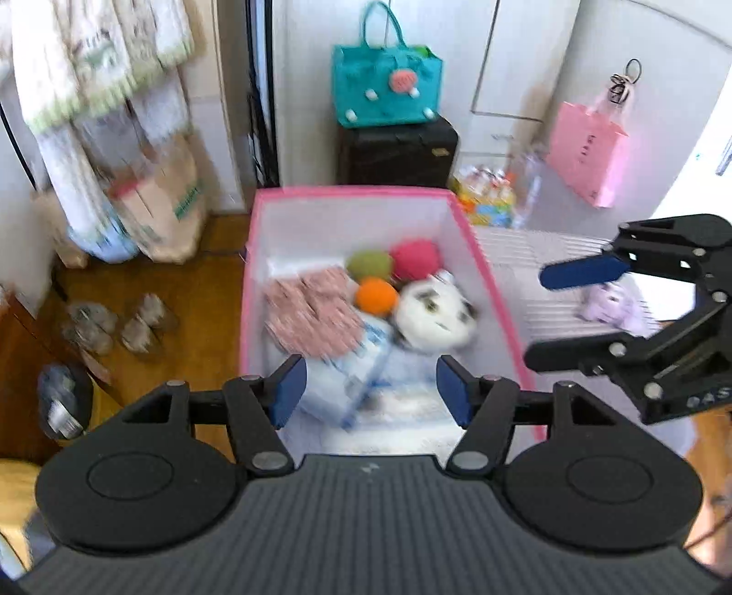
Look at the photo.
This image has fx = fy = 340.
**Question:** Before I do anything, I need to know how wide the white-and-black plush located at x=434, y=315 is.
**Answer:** 69 mm

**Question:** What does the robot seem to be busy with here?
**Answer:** Sorting or packing items in a bin

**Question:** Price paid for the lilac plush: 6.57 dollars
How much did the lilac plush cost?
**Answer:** The lilac plush cost 6.57 dollars.

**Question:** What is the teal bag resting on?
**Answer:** The teal bag is on top of a black case.

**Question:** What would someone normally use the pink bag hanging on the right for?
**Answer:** It is normally used for carrying things around.

